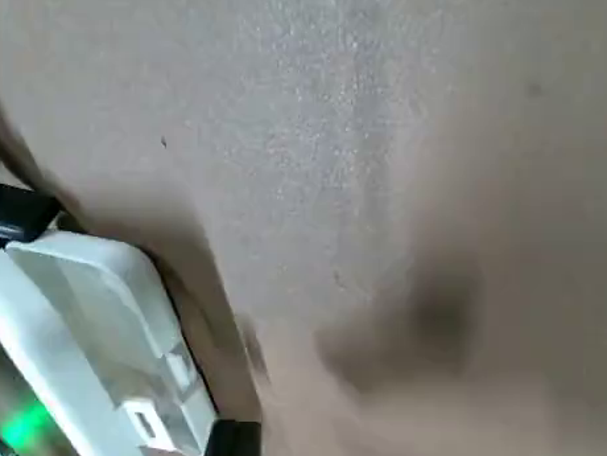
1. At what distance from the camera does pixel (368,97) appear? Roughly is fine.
Approximately 4 inches
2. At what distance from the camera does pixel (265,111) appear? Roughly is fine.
Approximately 5 inches
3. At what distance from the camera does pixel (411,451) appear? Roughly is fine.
Approximately 6 inches
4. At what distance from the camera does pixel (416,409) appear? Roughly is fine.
Approximately 6 inches
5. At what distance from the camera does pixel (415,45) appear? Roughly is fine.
Approximately 4 inches
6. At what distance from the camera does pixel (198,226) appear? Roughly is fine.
Approximately 6 inches
